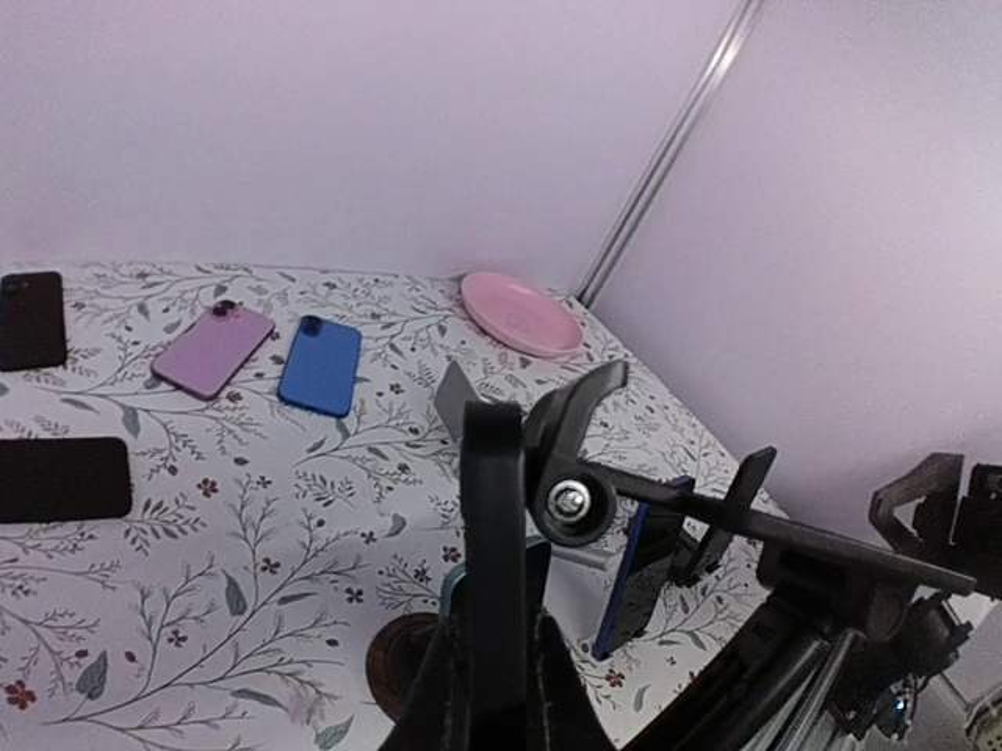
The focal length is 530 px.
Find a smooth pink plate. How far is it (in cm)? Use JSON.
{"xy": [520, 313], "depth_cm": 81.1}
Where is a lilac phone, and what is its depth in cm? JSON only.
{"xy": [210, 348], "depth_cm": 45.6}
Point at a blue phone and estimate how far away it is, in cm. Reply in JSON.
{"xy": [321, 365], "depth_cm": 51.5}
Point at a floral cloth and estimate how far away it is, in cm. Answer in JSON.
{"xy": [235, 565], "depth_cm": 31.7}
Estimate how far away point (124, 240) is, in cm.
48.6
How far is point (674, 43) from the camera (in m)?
0.72
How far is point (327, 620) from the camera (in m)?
0.32
